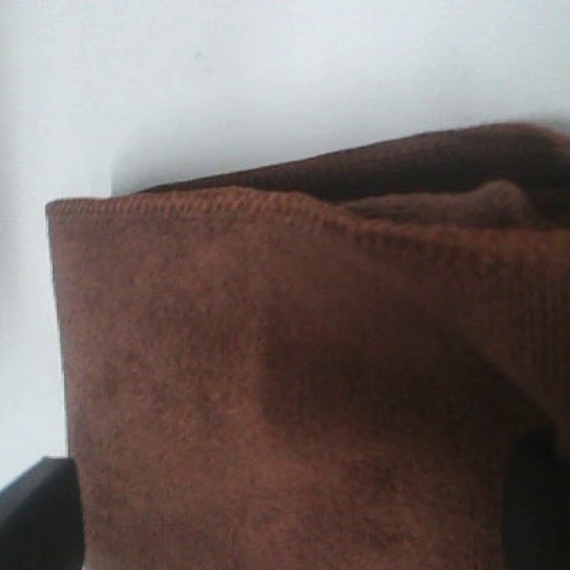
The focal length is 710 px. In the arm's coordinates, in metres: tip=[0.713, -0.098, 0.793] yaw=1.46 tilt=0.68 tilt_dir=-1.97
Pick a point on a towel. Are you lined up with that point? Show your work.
Towel: pixel (329, 426)
Where the gripper would land if lowered vertically: (353, 463)
Offset right in the picture: about -0.006 m
Offset up in the picture: about 0.006 m
Picture right, in the arm's axes = (cos(yaw), sin(yaw)) = (cos(1.46), sin(1.46)) = (0.111, 0.994)
Picture up, in the arm's axes = (-sin(yaw), cos(yaw)) = (-0.994, 0.111)
Move = offset right * picture right + offset up * picture up = -0.006 * (0.111, 0.994) + 0.006 * (-0.994, 0.111) = (-0.007, -0.005) m
Goal = tip + move = (0.713, -0.098) + (-0.007, -0.005) = (0.706, -0.103) m
Length of the move = sqrt((-0.007)^2 + (-0.005)^2) = 0.009 m
Lined up (within 0.02 m)? 0.009 < 0.02, so yes
